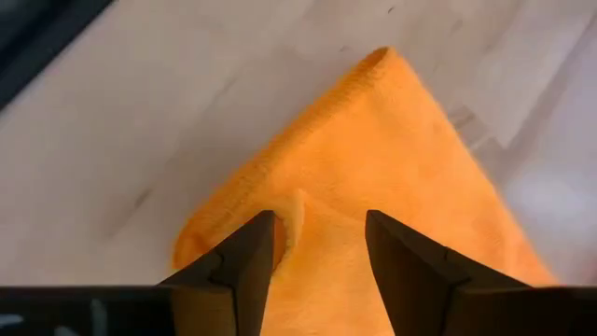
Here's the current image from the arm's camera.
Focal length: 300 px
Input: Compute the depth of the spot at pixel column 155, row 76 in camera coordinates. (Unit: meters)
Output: 0.119 meters
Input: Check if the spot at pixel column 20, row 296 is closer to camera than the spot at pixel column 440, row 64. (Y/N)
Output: Y
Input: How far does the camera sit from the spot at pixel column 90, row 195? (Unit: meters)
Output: 0.113 meters
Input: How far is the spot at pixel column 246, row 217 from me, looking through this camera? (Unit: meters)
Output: 0.123 meters
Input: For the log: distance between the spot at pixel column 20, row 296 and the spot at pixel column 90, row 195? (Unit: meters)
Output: 0.093 meters
